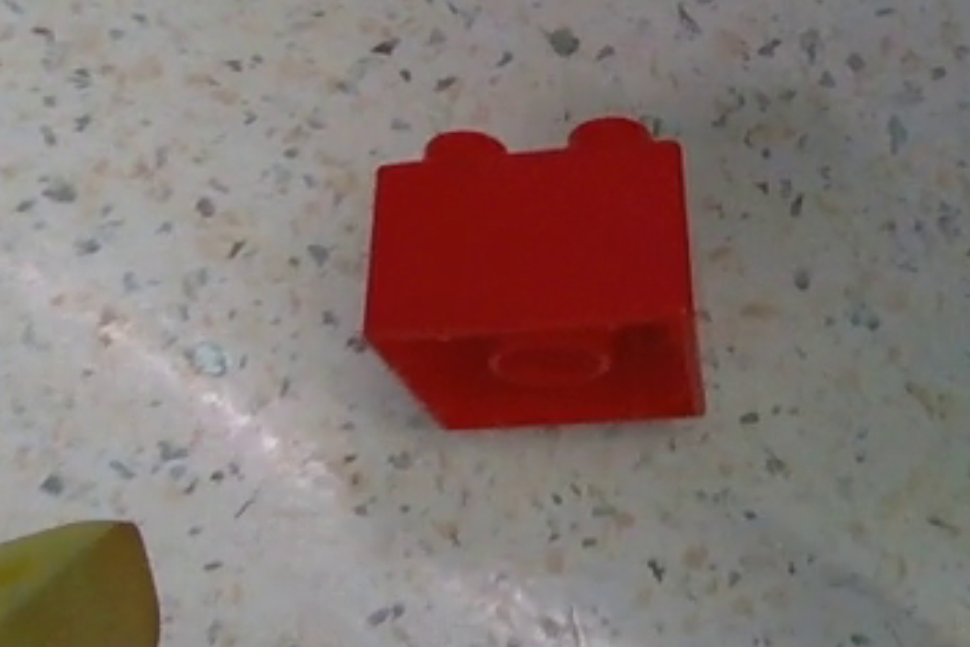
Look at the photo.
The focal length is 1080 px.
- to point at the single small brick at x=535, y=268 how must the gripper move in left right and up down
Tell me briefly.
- Jog 0.6 cm to the left and 1.9 cm up.
